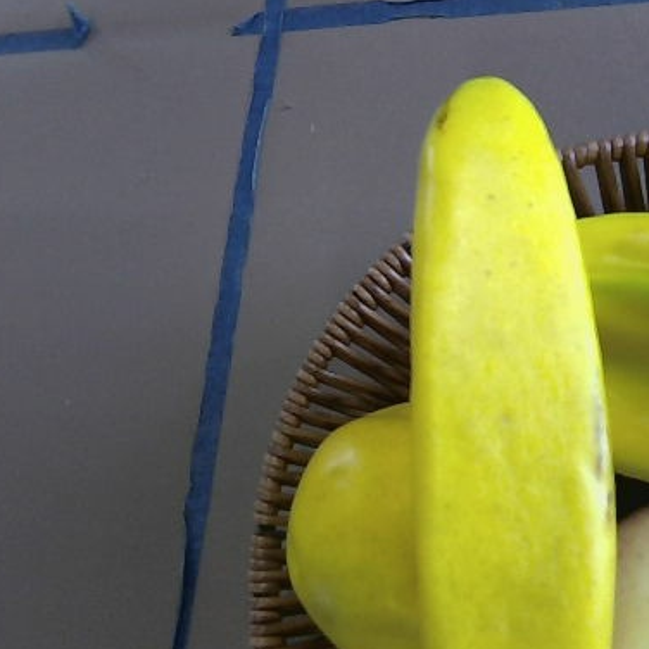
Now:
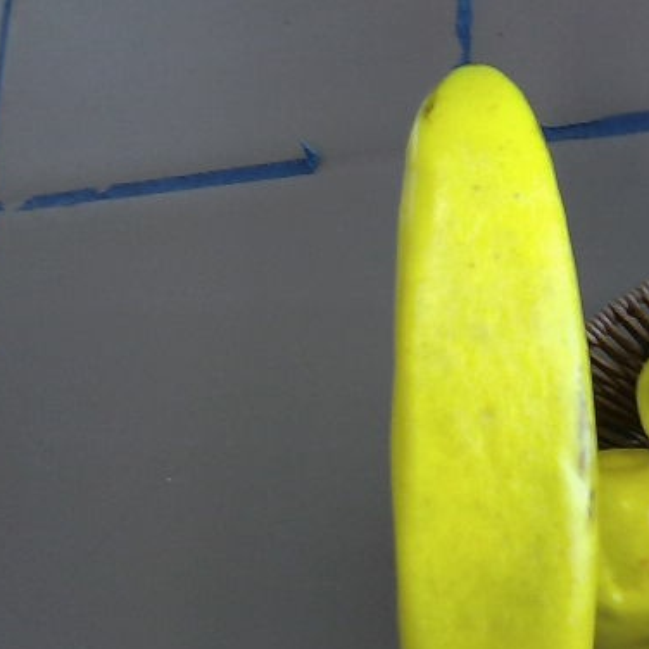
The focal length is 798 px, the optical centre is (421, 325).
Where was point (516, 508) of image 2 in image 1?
moved
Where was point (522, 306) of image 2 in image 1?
moved
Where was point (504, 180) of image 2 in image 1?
moved
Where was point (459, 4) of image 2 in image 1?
out of view
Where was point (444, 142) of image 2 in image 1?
moved
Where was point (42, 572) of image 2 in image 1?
out of view
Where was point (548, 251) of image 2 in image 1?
moved
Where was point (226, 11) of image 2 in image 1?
out of view
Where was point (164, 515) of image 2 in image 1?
out of view
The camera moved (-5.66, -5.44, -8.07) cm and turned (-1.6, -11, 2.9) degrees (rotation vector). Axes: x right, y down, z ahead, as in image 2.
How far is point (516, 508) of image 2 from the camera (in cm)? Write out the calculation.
Match in image 1: it moved, so can't triangulate
Depth ~ 11.1 cm
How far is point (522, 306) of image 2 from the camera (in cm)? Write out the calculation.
Match in image 1: it moved, so can't triangulate
Depth ~ 11.4 cm
